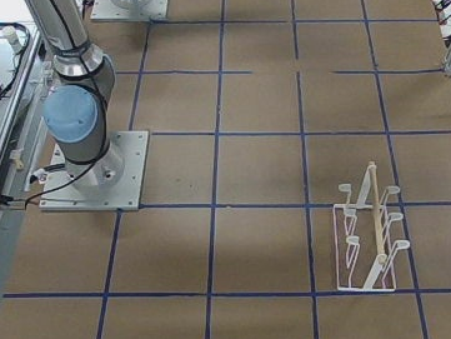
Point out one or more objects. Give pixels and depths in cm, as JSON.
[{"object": "white wire cup rack", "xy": [366, 248], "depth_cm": 111.5}]
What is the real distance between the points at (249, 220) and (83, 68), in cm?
52.7
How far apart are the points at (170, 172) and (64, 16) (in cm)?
43.4
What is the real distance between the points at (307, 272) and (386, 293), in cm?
18.6
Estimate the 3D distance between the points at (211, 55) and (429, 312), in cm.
99.4
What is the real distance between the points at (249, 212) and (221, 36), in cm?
68.0
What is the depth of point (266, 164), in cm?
124.5
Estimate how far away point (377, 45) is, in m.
1.48
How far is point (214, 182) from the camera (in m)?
1.22
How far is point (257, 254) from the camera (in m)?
1.11
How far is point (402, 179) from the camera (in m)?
1.22
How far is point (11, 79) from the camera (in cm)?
232.5
